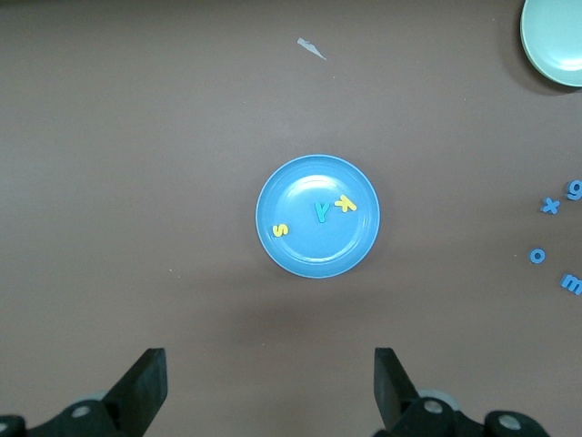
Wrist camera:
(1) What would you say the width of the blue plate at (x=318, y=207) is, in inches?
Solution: 7.8 in
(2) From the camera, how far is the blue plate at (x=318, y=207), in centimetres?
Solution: 57.6 cm
